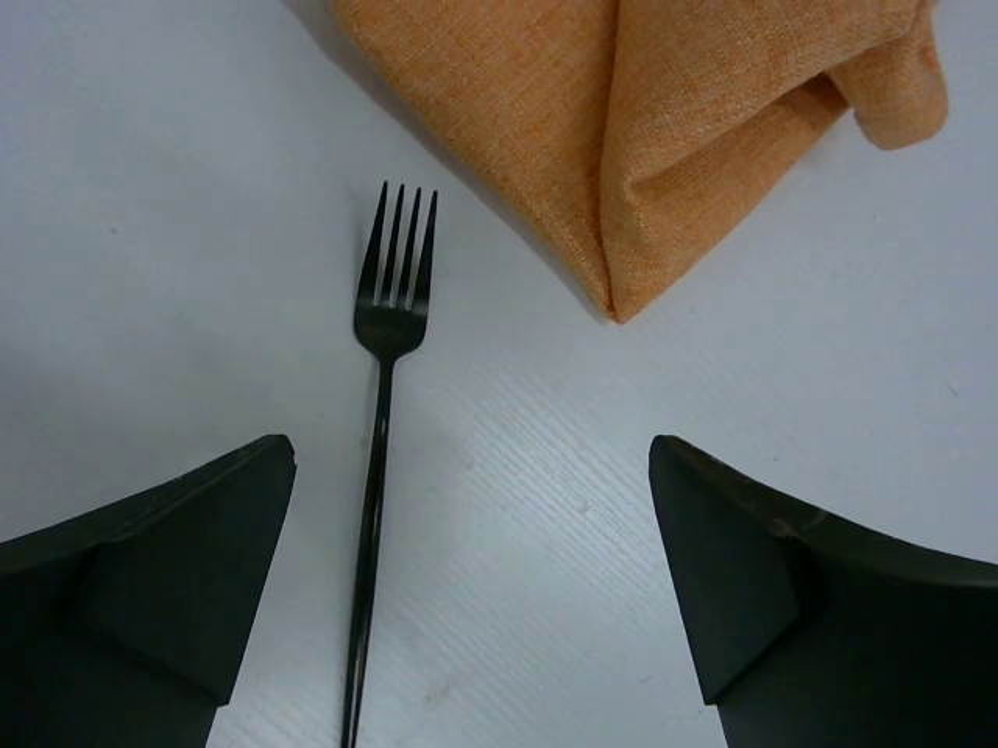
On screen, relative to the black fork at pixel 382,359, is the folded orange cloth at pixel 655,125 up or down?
up

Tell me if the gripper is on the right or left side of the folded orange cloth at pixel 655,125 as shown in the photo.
left

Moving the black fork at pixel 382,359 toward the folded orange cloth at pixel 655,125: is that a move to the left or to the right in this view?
right

